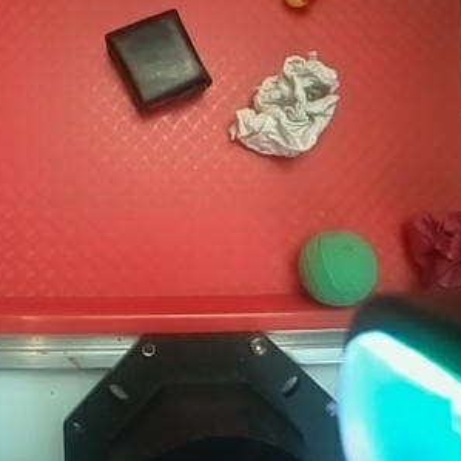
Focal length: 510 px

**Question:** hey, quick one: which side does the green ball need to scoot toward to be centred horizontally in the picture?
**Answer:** left

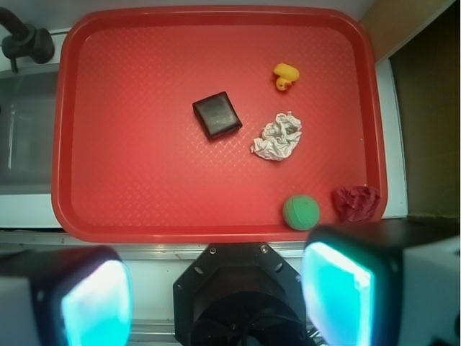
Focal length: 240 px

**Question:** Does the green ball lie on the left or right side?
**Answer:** right

